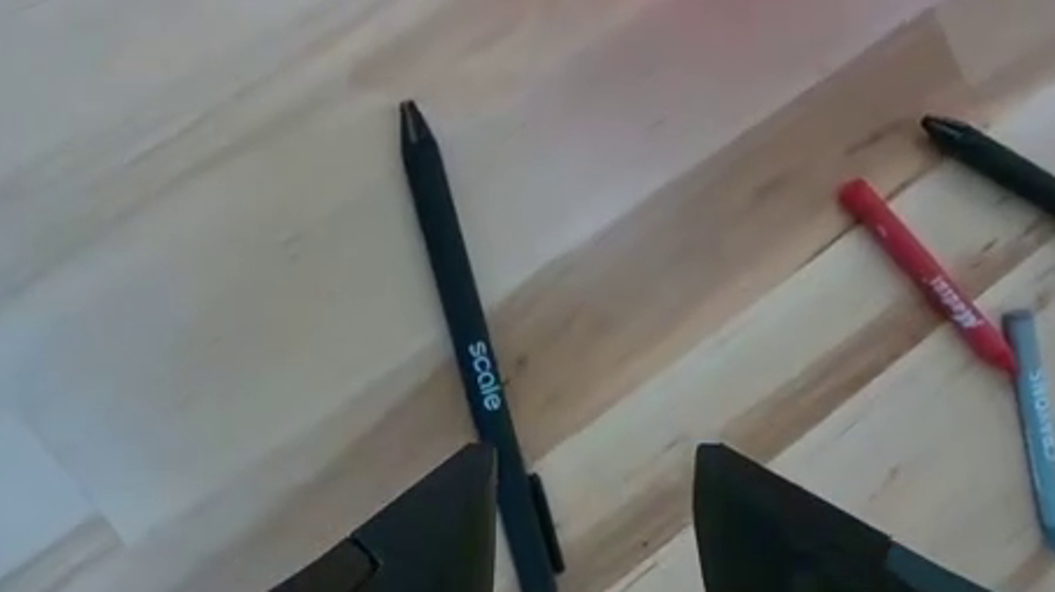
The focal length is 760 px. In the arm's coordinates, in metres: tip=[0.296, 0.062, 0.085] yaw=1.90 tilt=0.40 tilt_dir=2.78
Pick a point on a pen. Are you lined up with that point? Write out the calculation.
Pen: at (478, 369)
Where the gripper would land: (486, 409)
Gap right in the picture ≈ -0.002 m
Gap up in the picture ≈ 0.011 m
Picture right, in the arm's axes = (cos(yaw), sin(yaw)) = (cos(1.90), sin(1.90)) = (-0.323, 0.946)
Picture up, in the arm's axes = (-sin(yaw), cos(yaw)) = (-0.946, -0.323)
Move = gap right × picture right + gap up × picture up = -0.002 × (-0.323, 0.946) + 0.011 × (-0.946, -0.323) = (-0.010, -0.005) m
Goal = tip + move = (0.296, 0.062) + (-0.010, -0.005) = (0.286, 0.057) m
Length of the move = √((-0.010)² + (-0.005)²) = 0.011 m
Lined up (within 0.02 m)? 0.011 < 0.02, so yes
